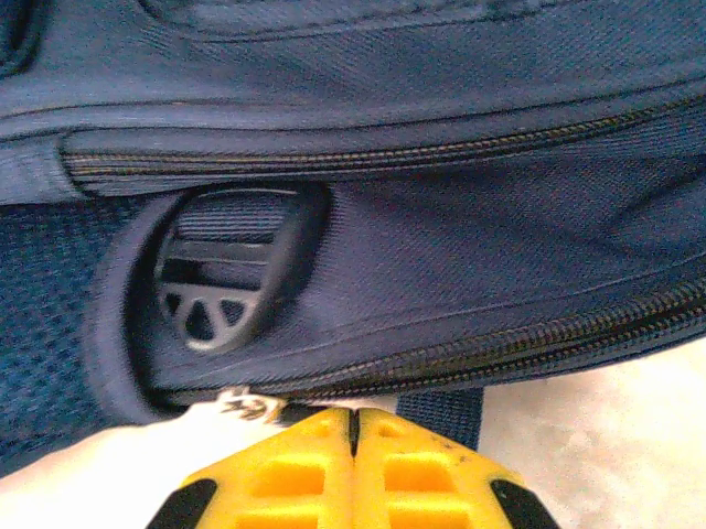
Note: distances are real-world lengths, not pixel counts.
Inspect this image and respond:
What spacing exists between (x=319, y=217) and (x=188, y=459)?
0.094 m

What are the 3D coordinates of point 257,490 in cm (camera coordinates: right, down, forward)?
(-1.5, 3.4, 6.6)

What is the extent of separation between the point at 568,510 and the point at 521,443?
2.0 centimetres

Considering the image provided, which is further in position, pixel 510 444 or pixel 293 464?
pixel 510 444

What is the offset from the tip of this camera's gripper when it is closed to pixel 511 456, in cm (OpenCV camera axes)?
(4.6, 2.0, 3.4)

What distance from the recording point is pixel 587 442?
12.7cm

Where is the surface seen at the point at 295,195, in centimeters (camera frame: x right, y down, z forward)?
(-1.2, -1.5, 9.1)

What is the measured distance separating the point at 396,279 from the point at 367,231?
1.2 cm

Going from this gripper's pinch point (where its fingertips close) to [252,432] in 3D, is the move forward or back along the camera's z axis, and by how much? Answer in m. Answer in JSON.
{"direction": "forward", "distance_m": 0.043}

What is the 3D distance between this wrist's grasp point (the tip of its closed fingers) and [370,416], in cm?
1.1

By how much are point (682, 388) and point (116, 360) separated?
0.156 m

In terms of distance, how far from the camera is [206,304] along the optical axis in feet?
0.290

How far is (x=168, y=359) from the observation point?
3.62 inches

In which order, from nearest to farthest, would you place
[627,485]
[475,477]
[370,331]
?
[475,477] < [370,331] < [627,485]

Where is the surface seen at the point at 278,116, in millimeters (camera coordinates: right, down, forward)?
(-15, -30, 86)

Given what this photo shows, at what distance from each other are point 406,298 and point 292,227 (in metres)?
0.027

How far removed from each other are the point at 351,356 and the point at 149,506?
93 millimetres

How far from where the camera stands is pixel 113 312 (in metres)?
0.093

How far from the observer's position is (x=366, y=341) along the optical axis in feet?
0.282

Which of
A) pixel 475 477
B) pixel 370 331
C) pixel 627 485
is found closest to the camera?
pixel 475 477

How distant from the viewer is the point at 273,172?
0.089 m

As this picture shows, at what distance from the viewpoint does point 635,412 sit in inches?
5.07

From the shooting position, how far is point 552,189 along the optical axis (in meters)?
0.089

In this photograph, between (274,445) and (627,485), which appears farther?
(627,485)

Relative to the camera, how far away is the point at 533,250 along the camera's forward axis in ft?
0.287

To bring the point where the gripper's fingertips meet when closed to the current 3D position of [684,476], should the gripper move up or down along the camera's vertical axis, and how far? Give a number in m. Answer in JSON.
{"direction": "down", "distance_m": 0.023}
